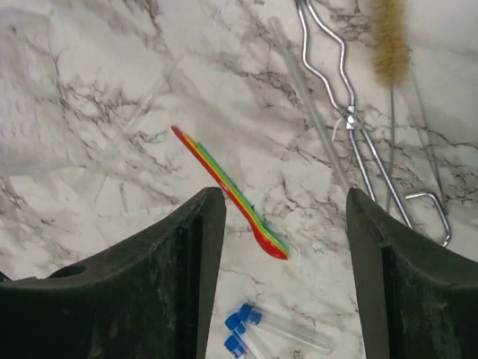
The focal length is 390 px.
Q: Against the blue-capped tubes at pixel <292, 332>, is the tan-bristled brush at pixel <388, 18> positioned right or left in this shot?
A: Right
Q: Moving the blue-capped tubes at pixel <292, 332> toward the tan-bristled brush at pixel <388, 18>: up or down, as seen in the picture?
A: Up
